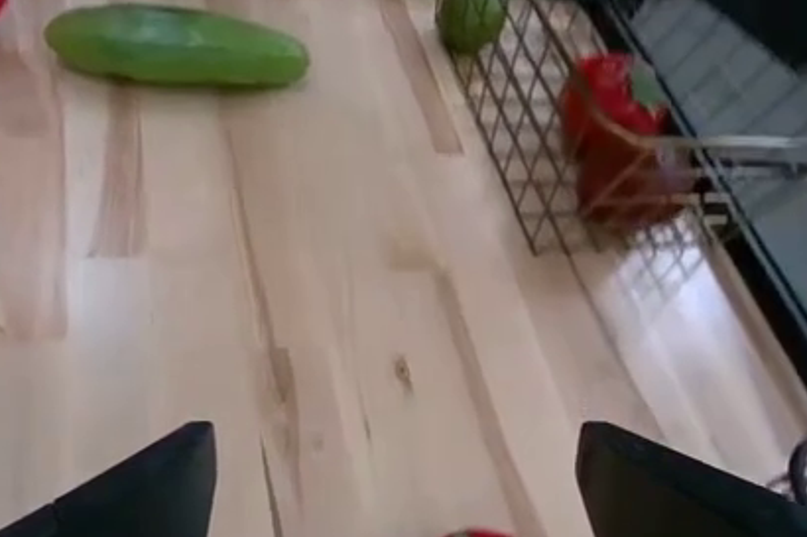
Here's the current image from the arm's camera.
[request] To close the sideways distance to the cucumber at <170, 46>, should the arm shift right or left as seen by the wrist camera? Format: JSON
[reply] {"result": "left"}
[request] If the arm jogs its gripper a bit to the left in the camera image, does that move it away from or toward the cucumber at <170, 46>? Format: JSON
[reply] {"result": "toward"}
